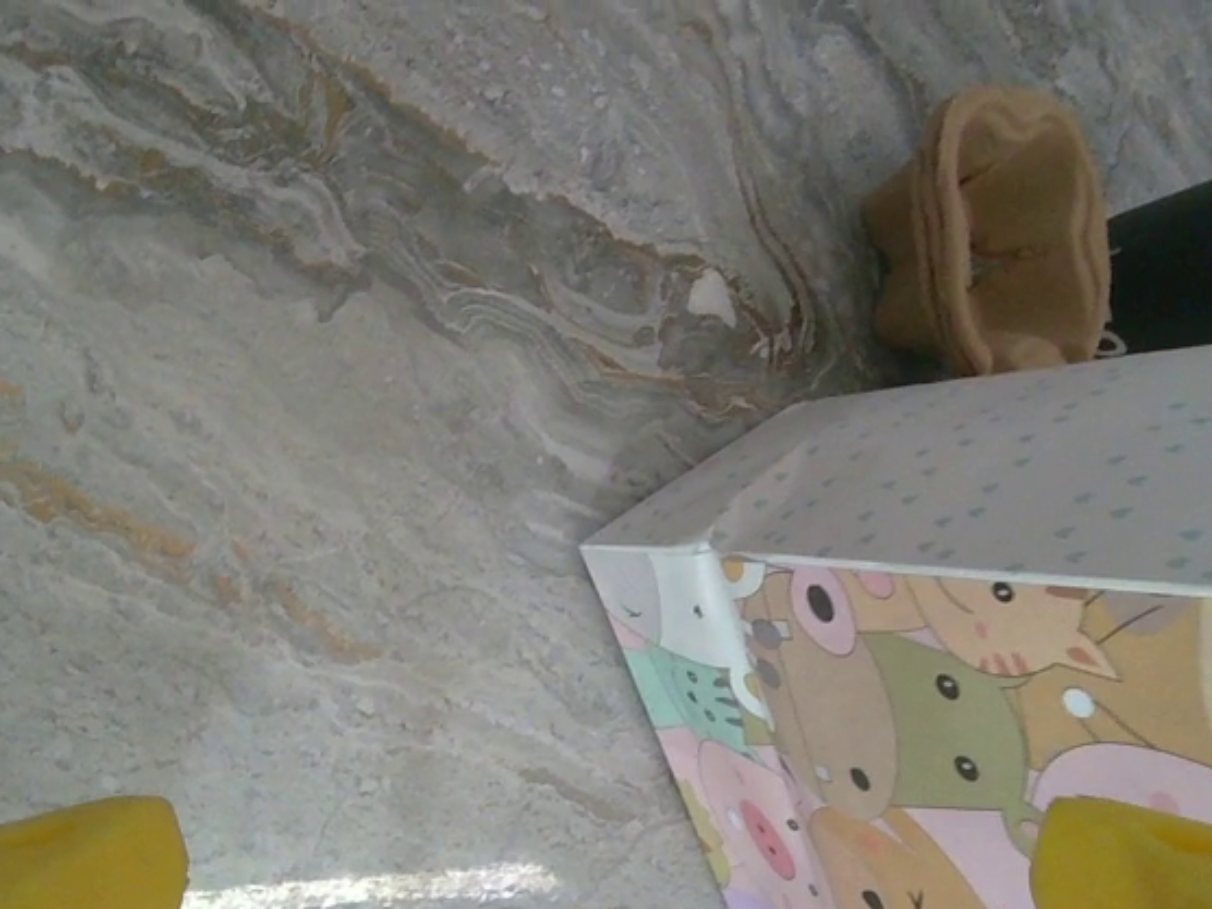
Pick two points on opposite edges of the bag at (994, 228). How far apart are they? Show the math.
Actual span: about 9.2 cm
Opposite edges: (873, 244), (1103, 215)
Span in pixels = sqrt((1103 - 873)^2 + (244 - 215)^2) = 232 px
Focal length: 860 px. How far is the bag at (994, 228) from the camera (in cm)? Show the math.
Distance = focal length * actual span / span in pixels = 860 * 9.2 / 232 = 34.1 cm
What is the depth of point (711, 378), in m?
0.294
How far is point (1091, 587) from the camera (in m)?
0.133
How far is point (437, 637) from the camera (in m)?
0.239
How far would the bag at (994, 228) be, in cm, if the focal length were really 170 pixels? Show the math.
Distance = focal length * actual span / span in pixels = 170 * 9.2 / 232 = 6.7 cm
